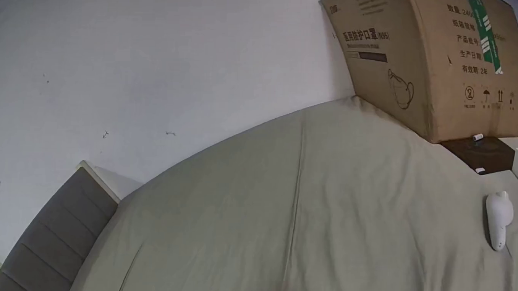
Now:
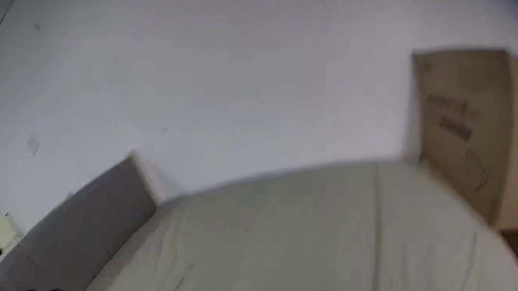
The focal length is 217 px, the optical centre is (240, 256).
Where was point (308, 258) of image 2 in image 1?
[232, 211]
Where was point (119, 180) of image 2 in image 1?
[74, 192]
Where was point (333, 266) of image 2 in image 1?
[253, 212]
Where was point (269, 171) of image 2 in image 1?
[208, 145]
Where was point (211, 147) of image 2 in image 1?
[149, 138]
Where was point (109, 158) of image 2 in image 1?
[64, 175]
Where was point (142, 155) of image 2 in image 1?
[91, 163]
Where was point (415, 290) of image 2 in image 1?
[335, 212]
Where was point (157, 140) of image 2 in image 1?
[101, 145]
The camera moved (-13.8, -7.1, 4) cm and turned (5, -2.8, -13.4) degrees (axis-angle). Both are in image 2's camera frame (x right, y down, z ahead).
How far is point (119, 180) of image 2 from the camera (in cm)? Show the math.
Match in image 1: (74, 192)
Lens distortion: too large to triangulate
Depth ≈ 100.4 cm
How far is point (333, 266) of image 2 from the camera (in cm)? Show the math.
Match in image 1: (253, 212)
Lens distortion: too large to triangulate
Depth ≈ 46.2 cm
